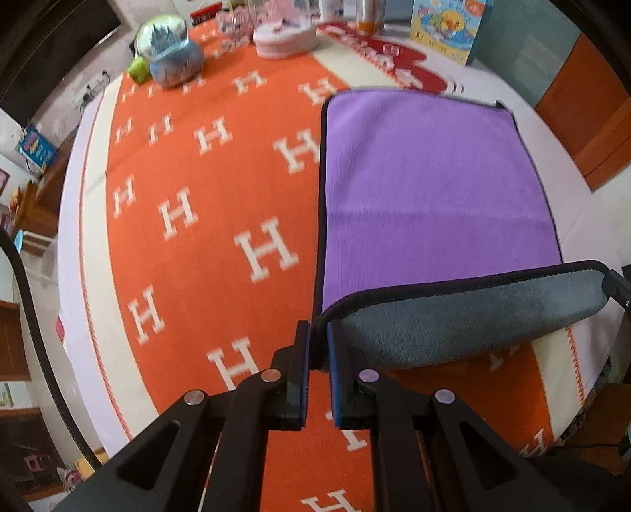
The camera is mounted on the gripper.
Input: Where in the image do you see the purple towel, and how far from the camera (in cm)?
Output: [431, 187], 21 centimeters
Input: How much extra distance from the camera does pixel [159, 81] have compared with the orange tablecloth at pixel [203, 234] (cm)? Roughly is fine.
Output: 6 centimeters
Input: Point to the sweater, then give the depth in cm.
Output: sweater not visible
